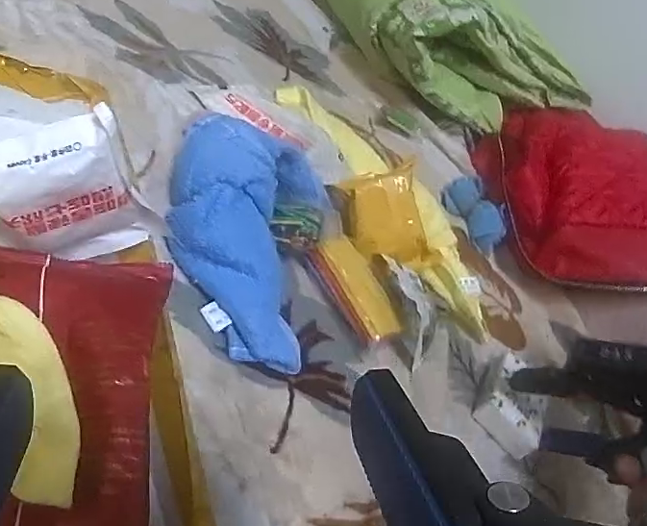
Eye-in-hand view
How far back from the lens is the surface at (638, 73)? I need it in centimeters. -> 79.4 centimeters
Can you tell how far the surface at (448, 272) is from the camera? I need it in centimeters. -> 43.9 centimeters
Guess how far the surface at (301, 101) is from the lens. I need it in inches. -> 19.8 inches
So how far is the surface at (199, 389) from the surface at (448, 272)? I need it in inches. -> 9.2 inches
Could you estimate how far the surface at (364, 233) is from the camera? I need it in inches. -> 16.0 inches
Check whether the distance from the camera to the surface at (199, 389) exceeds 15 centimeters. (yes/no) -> yes
